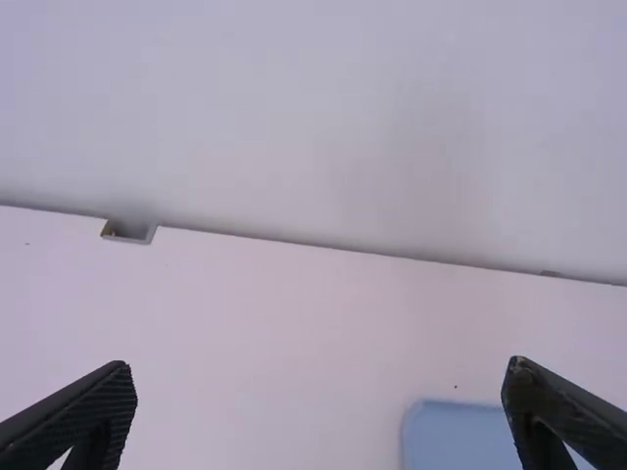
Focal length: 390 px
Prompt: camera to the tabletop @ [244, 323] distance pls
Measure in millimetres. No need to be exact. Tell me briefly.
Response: Around 438 mm.

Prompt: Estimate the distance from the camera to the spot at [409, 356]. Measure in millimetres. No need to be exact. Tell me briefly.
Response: Roughly 435 mm from the viewpoint.

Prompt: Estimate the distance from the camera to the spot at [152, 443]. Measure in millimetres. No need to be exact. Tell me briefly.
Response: It's roughly 358 mm from the lens.

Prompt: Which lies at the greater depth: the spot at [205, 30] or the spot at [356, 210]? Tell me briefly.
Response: My answer is the spot at [356, 210].

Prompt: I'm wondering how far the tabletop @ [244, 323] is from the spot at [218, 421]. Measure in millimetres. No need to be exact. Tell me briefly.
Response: The distance is about 105 mm.

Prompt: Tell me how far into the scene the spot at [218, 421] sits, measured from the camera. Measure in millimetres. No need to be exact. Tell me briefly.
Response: It's roughly 375 mm from the lens.

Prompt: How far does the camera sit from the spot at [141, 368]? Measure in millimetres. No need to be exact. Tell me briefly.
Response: It's about 397 mm away.

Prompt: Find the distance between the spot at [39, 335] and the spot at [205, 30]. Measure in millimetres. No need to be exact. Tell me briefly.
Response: Just about 353 mm.

